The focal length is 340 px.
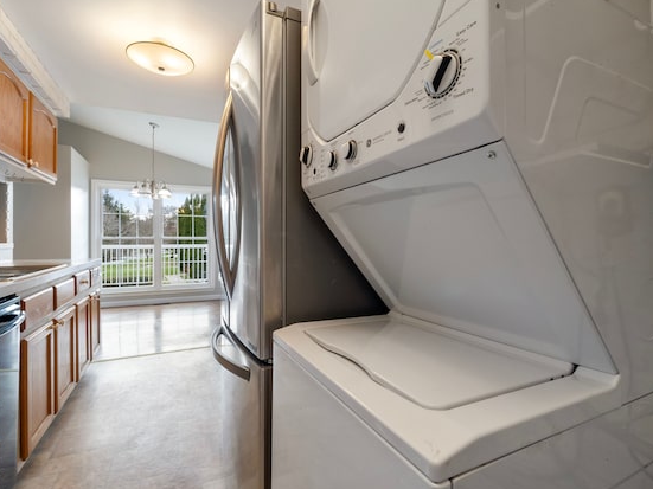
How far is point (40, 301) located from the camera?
5.81 ft

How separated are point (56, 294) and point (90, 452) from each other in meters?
0.91

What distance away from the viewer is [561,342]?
2.00ft

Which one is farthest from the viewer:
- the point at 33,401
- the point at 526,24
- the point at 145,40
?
the point at 145,40

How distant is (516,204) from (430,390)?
31cm

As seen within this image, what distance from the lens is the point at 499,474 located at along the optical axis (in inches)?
16.8

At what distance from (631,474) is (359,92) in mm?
845

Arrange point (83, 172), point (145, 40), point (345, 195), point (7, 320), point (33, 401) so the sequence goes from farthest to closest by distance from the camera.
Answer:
point (83, 172)
point (145, 40)
point (33, 401)
point (7, 320)
point (345, 195)

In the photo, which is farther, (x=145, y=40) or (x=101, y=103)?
(x=101, y=103)

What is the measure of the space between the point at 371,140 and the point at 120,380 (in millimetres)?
3050

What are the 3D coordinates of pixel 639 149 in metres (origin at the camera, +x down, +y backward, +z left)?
(-0.17, -0.61, -0.56)

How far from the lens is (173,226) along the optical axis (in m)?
6.13

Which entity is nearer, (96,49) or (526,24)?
(526,24)

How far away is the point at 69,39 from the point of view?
2.16 metres

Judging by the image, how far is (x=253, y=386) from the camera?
1.04 m

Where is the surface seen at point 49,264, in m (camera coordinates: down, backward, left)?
(0.16, -2.62, 2.13)

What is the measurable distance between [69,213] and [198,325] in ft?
7.04

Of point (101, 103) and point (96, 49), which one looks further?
point (101, 103)

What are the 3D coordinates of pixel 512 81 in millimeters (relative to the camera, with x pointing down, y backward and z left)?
(-208, -434, -237)

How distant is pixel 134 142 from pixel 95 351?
157 inches

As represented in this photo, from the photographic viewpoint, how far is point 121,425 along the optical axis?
2.13m

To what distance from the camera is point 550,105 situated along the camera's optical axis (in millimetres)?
471

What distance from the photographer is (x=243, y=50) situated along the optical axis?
3.76 ft
